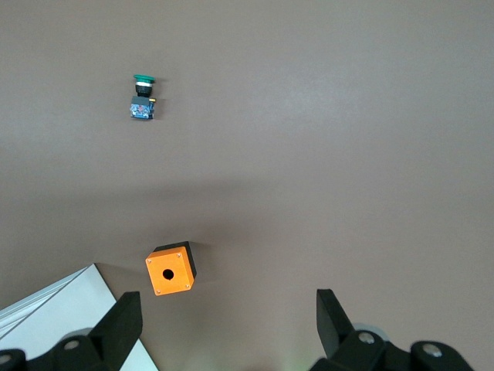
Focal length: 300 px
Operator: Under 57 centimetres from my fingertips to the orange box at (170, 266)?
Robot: Yes.
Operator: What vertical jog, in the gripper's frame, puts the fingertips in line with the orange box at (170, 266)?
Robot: Down by 13.7 centimetres.
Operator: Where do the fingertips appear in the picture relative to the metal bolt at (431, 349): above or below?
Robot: Above.
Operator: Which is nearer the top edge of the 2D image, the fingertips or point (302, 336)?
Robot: The fingertips.
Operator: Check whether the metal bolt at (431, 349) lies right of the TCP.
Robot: Yes.
